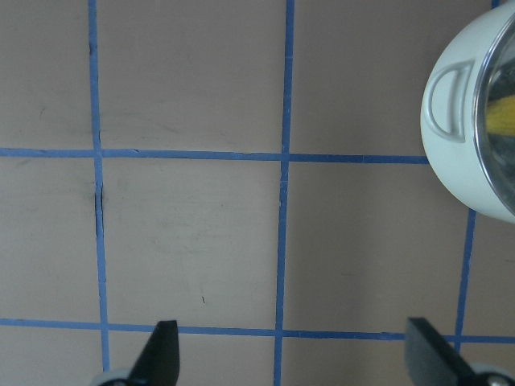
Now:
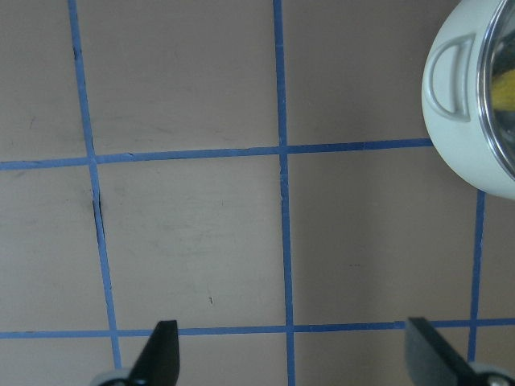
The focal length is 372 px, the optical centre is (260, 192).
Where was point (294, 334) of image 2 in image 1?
[283, 338]
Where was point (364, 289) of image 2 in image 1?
[354, 299]
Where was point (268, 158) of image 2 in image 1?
[269, 164]
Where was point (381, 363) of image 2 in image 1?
[365, 373]
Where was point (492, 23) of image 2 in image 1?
[490, 52]
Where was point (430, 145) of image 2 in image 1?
[426, 163]
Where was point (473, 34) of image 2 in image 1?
[472, 60]
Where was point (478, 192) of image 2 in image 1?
[469, 211]
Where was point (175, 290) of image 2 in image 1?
[169, 287]
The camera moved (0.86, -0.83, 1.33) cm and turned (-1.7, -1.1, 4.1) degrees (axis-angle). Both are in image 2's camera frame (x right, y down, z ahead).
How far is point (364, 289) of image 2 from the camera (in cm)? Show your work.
In image 1: (354, 299)
Lens distortion: small
Corrected for the turn = (354, 299) rotated by (1.7, 1.1, -4.1) degrees = (368, 280)
Parallax in y = 280 - 289 = -9 px, too small to triangulate
Depth by eye ≈ 48.3 cm
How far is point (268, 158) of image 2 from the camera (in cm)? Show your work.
In image 1: (269, 164)
Lens distortion: small
Corrected for the turn = (269, 164) rotated by (1.7, 1.1, -4.1) degrees = (274, 152)
Parallax in x = 274 - 268 = 6 px, too small to triangulate
Depth by eye ≈ 45.9 cm
